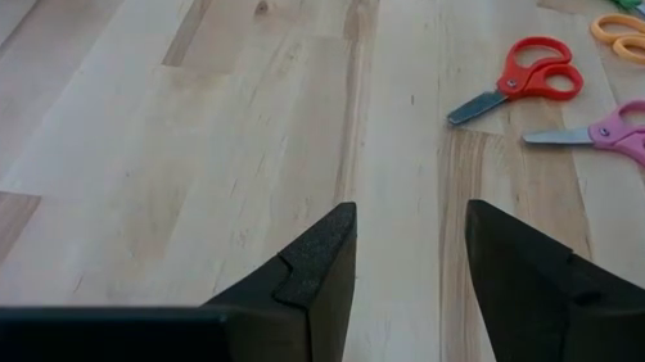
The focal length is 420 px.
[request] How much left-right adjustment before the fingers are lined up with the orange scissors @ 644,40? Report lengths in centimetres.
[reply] For the orange scissors @ 644,40: 20.1 cm to the right.
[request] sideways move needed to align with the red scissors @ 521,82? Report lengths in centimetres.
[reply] I'd say 8.7 cm to the right.
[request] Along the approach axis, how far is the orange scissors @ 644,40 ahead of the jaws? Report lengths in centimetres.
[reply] Estimated 23.7 cm.
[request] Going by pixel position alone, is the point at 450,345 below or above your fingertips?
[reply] The point at 450,345 appears below the fingertips in the frame.
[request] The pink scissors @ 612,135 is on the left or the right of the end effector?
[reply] Confirmed: right.
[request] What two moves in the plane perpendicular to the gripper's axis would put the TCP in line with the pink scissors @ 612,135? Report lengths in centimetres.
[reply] The sideways and vertical offset from the gripper's axis to the pink scissors @ 612,135 is 14.0 cm to the right and 2.9 cm down.
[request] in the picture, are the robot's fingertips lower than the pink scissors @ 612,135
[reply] Yes.
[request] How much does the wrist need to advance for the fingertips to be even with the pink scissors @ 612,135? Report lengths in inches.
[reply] 6.0 in more.
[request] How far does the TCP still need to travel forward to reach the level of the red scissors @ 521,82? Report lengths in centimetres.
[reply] Close to 17.9 cm.
